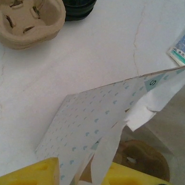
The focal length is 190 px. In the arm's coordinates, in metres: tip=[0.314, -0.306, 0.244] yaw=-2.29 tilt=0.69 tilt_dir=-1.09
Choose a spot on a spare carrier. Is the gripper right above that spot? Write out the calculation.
Spare carrier: at (23, 11)
Spot straight below the gripper: (35, 143)
Offset right in the picture ≈ -0.027 m
Offset up in the picture ≈ 0.207 m
Picture right, in the arm's axes = (cos(yaw), sin(yaw)) = (cos(-2.29), sin(-2.29)) = (-0.659, -0.752)
Picture up, in the arm's axes = (-sin(yaw), cos(yaw)) = (0.752, -0.659)
Move = offset right × picture right + offset up × picture up = -0.027 × (-0.659, -0.752) + 0.207 × (0.752, -0.659) = (0.173, -0.116) m
Goal = tip + move = (0.314, -0.306) + (0.173, -0.116) = (0.487, -0.422) m
Distance to move = √(0.173² + (-0.116)²) = 0.208 m
Lined up (within 0.02 m)? 0.208 ≥ 0.02, so no
